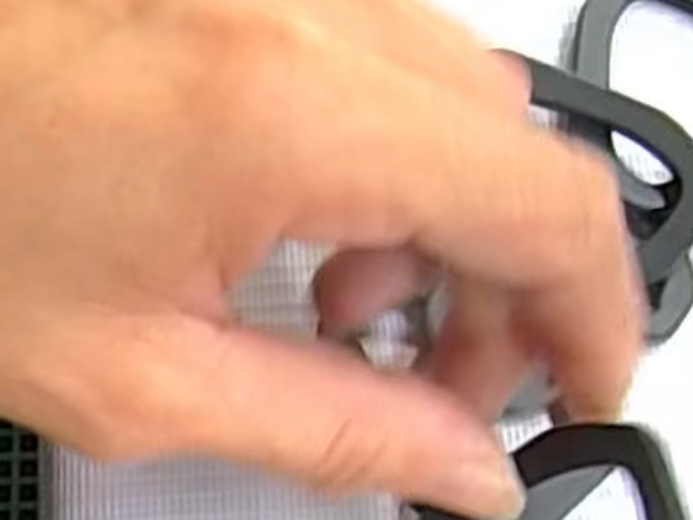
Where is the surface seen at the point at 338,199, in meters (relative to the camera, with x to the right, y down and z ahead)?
(-0.001, -0.007, 0.127)

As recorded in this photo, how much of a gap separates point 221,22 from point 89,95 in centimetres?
1.6

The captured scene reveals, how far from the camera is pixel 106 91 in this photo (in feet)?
0.399

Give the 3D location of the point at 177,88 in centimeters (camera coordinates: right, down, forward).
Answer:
(-1.8, -1.8, 12.1)

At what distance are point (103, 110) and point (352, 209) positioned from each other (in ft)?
0.094

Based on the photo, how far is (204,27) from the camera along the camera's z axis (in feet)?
0.404

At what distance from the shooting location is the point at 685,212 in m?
0.202

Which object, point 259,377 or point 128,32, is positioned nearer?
point 128,32

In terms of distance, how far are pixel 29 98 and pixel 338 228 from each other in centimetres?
3.6

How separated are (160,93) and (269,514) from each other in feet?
0.295

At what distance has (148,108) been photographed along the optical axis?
0.399 feet

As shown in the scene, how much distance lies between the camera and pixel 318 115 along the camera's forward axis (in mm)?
121

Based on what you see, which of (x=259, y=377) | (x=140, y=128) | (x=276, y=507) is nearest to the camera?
(x=140, y=128)

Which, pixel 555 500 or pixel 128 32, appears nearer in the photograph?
pixel 128 32

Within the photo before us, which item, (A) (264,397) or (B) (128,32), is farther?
(A) (264,397)

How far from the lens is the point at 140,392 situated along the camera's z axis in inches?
5.45

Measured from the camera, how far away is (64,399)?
0.453 ft

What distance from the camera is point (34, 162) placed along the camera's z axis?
121 mm

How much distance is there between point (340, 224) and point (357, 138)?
1.1 centimetres

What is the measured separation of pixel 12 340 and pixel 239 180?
0.034 meters

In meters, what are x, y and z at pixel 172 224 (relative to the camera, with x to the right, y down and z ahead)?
(-0.018, -0.004, 0.125)

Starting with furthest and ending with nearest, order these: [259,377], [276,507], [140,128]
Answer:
[276,507] → [259,377] → [140,128]

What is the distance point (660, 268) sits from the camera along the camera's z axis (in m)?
0.200
